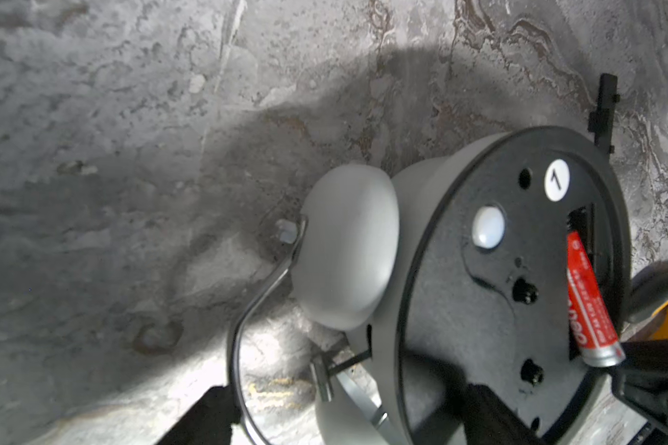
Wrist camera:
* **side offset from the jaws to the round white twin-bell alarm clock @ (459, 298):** 3.0 centimeters right
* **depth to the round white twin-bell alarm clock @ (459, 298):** 9.3 centimeters
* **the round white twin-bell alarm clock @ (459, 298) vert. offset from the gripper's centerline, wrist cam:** 2.8 centimeters up
